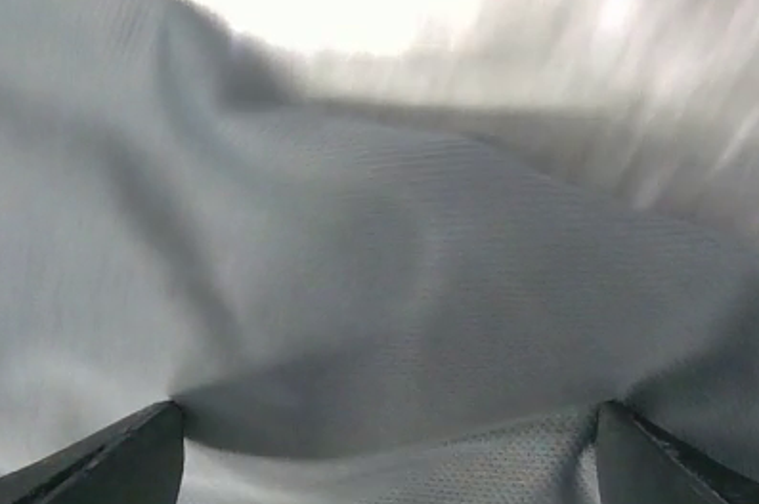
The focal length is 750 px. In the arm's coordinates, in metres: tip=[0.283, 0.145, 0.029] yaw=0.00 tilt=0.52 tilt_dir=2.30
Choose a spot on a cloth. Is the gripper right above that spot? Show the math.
Cloth: at (67, 218)
Spot straight below the gripper: (386, 424)
Gap right in the image ~ -0.076 m
Gap up in the image ~ 0.032 m
Image right, in the arm's axes = (cos(yaw), sin(yaw)) = (cos(0.00), sin(0.00)) = (1.000, 0.000)
Image up, in the arm's axes = (-sin(yaw), cos(yaw)) = (0.000, 1.000)
Move = gap right * image right + gap up * image up = -0.076 * (1.000, 0.000) + 0.032 * (0.000, 1.000) = (-0.076, 0.032) m
Goal = tip + move = (0.283, 0.145) + (-0.076, 0.032) = (0.207, 0.177) m
Distance to move = sqrt((-0.076)**2 + 0.032**2) = 0.082 m
Lined up (within 0.02 m)? 0.082 >= 0.02, so no
